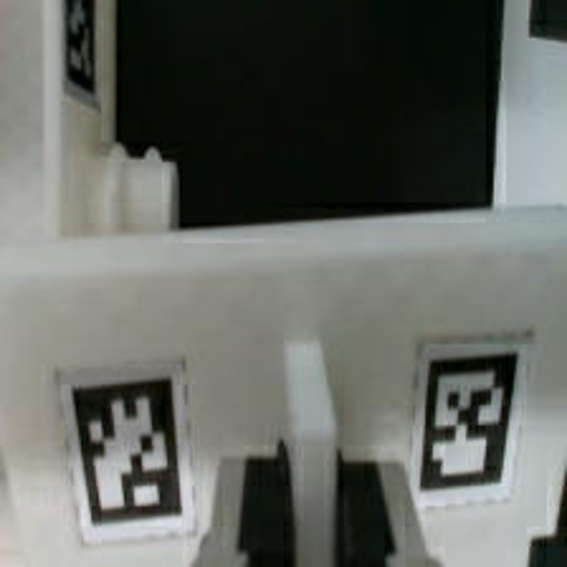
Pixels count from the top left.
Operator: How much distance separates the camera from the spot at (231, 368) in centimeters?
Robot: 7.8 centimeters.
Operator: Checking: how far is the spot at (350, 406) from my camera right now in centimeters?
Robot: 8.2 centimeters.
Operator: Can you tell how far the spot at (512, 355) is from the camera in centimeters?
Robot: 8.3 centimeters.
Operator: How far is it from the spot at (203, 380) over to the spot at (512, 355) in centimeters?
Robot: 6.3 centimeters.
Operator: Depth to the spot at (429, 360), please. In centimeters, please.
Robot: 8.2 centimeters.
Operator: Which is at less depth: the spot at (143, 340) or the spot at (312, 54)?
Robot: The spot at (143, 340).
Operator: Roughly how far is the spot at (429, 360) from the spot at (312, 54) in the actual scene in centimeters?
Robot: 9.0 centimeters.
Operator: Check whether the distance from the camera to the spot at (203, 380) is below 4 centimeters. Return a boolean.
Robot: False
